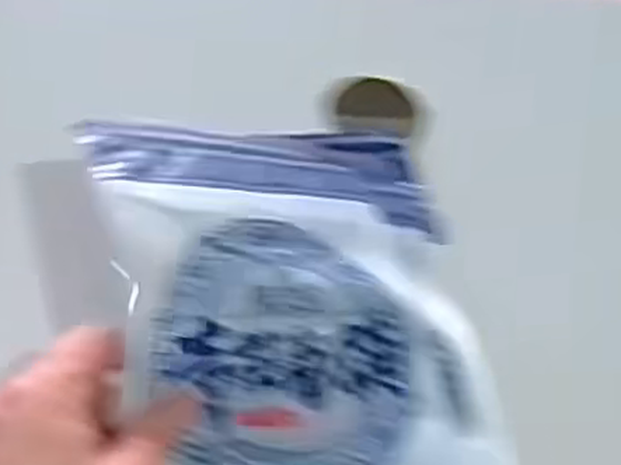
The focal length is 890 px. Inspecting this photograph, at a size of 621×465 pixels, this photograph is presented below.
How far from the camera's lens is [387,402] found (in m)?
0.399

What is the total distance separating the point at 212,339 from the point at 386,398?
0.276 feet

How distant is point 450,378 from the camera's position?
0.418 metres

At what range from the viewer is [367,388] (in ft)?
1.314

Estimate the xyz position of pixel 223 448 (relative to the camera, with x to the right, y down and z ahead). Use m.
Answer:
(-0.036, 0.089, 0.363)

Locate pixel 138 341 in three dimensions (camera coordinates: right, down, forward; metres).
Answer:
(-0.069, 0.043, 0.350)

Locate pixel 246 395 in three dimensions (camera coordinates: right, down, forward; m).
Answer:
(-0.028, 0.069, 0.375)

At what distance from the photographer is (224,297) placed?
370 mm

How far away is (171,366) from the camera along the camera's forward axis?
35.6 cm

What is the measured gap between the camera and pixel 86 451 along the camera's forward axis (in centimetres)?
30.7

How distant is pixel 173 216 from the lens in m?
0.375

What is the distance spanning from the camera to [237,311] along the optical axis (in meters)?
0.373

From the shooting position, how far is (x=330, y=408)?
389 millimetres
